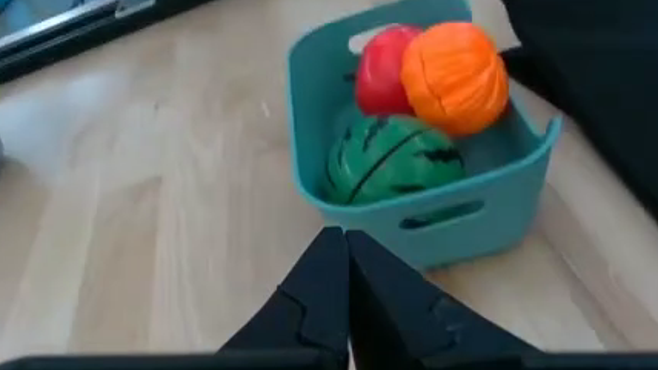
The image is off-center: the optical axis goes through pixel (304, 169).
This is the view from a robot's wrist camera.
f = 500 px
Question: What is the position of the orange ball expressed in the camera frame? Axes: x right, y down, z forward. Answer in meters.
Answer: (0.065, -0.039, 0.211)

